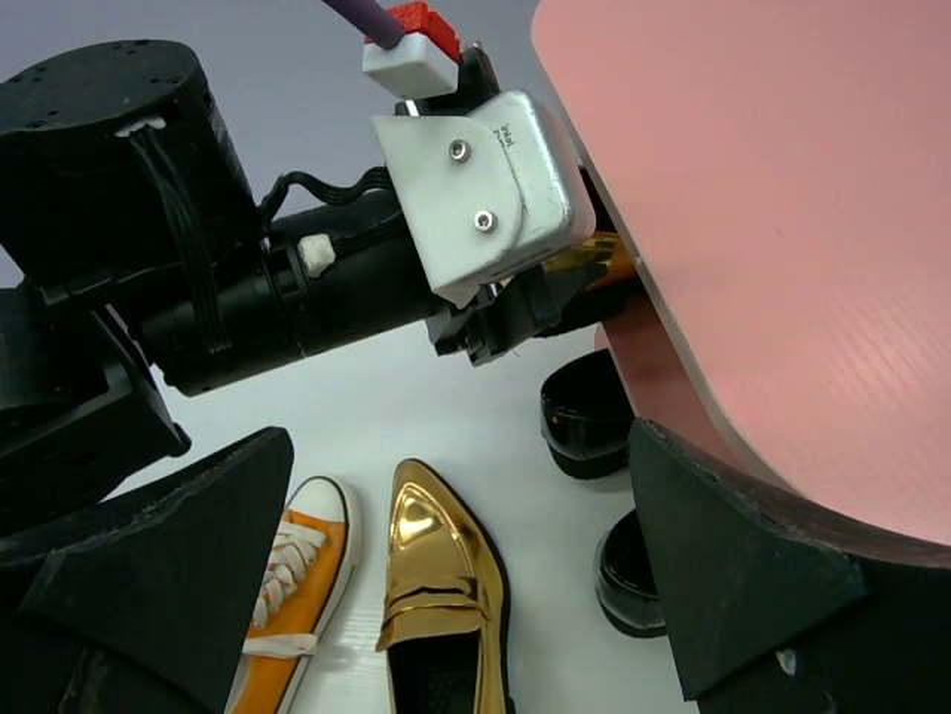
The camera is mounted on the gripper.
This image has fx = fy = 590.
> From the camera's view, is the claim 'the glossy black shoe near (586, 408) is not right of the shiny gold loafer near (443, 635)' mistaken?
yes
> Does moving the glossy black shoe near (586, 408) leftward, as the camera sees it, eat into the gap between it and the orange sneaker near (312, 561)?
yes
> Are both of these false from the camera's view: 'the orange sneaker near (312, 561) is left of the gripper' and 'the gripper is right of the orange sneaker near (312, 561)'?
no
